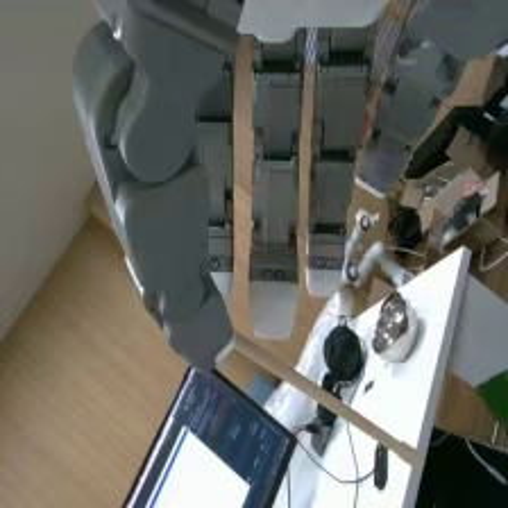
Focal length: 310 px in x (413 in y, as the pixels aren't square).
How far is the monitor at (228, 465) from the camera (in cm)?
76.9
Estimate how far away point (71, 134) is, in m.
2.03
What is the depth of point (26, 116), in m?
1.68
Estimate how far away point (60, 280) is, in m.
2.48
